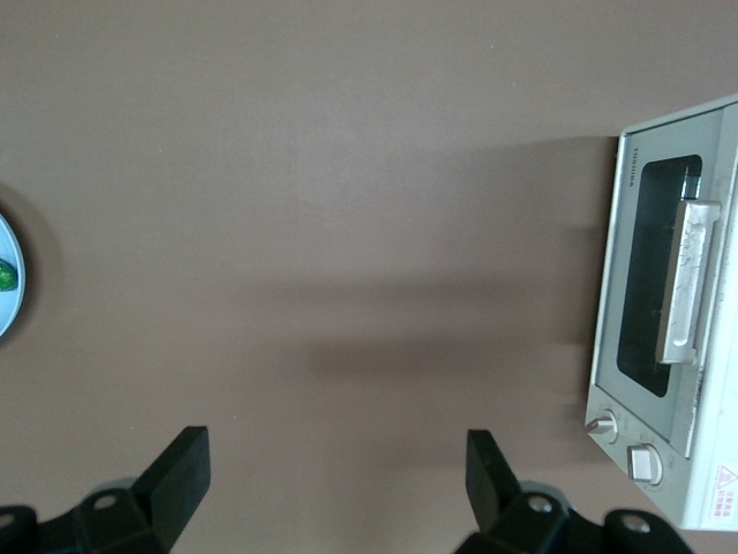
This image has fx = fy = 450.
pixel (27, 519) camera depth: 10.0 centimetres.
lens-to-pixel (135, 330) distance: 54.9 centimetres.
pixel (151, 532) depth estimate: 10.3 centimetres.
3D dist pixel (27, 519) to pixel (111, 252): 50.3 centimetres.
